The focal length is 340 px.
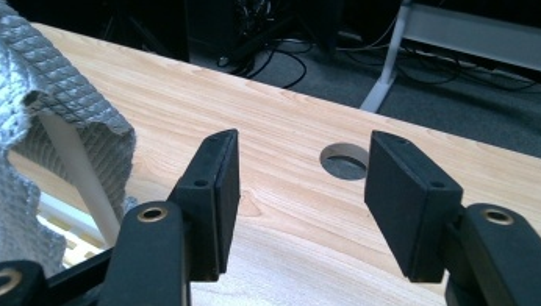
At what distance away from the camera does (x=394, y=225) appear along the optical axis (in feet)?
0.290

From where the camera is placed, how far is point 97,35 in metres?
1.401

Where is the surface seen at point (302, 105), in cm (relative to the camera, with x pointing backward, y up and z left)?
(-37.7, 5.3, -3.6)

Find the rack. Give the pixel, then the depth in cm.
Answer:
[77,224], 23.5 cm

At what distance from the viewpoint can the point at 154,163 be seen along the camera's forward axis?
12.22 inches

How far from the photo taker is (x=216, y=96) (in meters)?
0.389

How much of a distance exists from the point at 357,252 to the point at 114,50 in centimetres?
41.6

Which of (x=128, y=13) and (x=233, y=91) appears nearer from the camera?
(x=233, y=91)

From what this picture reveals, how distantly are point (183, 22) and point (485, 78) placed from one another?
142.6 centimetres

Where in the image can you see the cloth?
(0, 92)

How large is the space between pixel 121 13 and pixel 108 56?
1.039 meters

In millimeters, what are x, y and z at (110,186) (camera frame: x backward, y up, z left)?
(-127, -12, 60)

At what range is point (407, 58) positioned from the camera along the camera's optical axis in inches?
69.27

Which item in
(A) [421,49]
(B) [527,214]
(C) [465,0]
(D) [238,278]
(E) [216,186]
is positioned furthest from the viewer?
(A) [421,49]

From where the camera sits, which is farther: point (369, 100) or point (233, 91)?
point (369, 100)

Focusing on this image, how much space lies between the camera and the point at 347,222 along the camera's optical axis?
264mm

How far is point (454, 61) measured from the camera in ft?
5.580

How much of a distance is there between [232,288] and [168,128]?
0.183m

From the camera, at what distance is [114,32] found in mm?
1389
